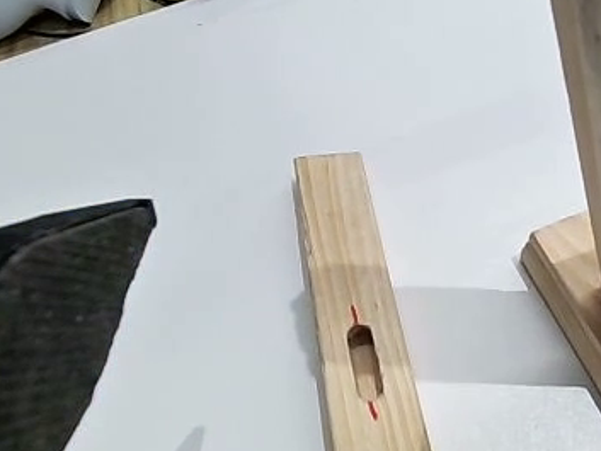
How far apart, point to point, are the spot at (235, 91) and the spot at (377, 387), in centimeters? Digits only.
21.8
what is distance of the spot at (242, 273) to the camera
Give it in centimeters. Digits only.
27.2
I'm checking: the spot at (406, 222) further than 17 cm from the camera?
Yes
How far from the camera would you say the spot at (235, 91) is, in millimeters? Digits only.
344
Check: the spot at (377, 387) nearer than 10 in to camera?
Yes
